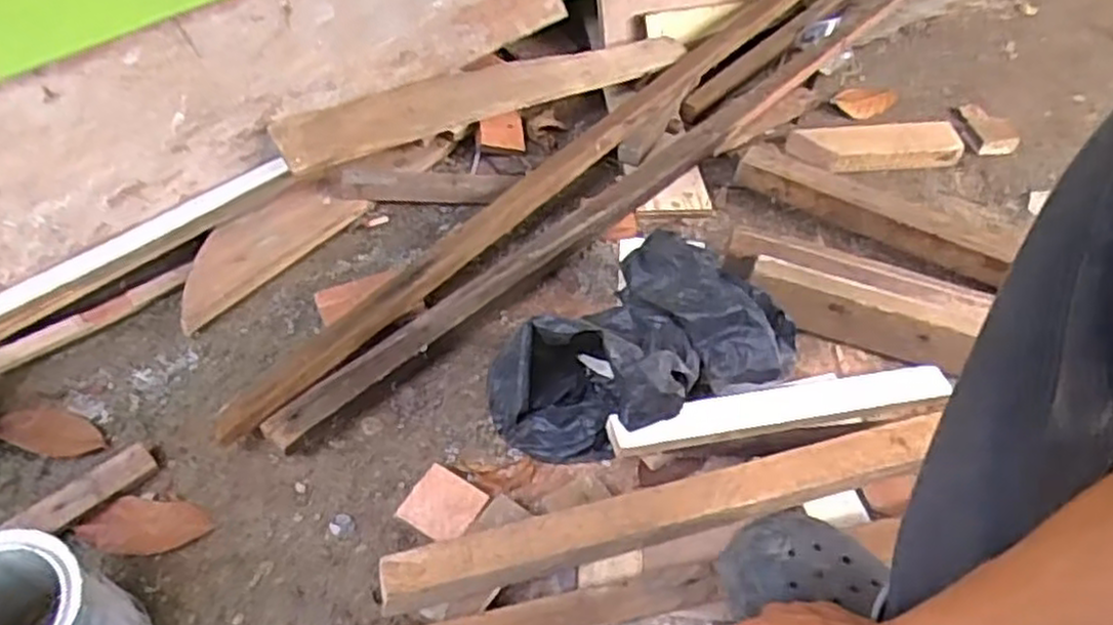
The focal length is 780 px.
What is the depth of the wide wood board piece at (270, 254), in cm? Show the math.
Opposite edges: (182, 332), (369, 201)
Actual span ≈ 24.3 cm
Apparent span = √((369 - 182)² + (332 - 201)²) = 228 px
Depth = focal length × actual span / apparent span = 780 × 24.3 / 228 = 83.1 cm
